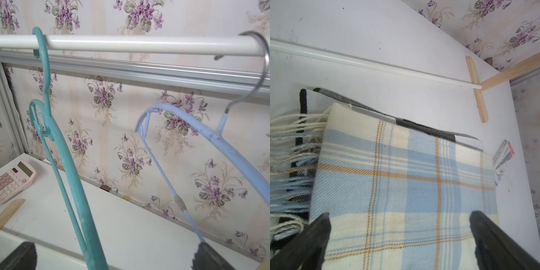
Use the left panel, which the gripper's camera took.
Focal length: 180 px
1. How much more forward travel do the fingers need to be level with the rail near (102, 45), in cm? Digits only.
12.9
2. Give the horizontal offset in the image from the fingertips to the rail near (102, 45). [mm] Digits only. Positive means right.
-10
